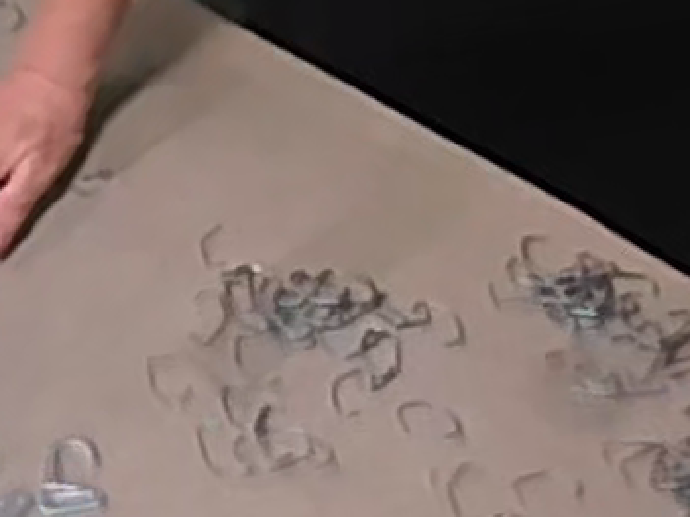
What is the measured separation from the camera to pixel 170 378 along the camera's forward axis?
2.455 feet

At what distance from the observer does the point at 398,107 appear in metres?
0.864

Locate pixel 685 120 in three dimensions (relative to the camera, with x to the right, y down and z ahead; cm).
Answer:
(16.8, -6.8, 78.5)

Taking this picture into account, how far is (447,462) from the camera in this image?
72.4 cm

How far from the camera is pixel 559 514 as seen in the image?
0.709 meters

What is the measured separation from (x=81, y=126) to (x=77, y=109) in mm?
11

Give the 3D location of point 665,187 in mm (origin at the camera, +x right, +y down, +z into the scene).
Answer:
(163, -35, 805)

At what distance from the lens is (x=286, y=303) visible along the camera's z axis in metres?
0.786

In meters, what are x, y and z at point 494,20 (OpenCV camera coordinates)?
(0.075, -0.121, 0.797)

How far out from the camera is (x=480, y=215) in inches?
32.87

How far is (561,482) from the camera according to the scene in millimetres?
721

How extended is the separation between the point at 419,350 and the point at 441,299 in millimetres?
35

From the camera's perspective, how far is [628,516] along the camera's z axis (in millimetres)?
709

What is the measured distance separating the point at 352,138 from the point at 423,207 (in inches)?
2.49

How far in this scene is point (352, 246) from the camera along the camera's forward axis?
81.3 centimetres
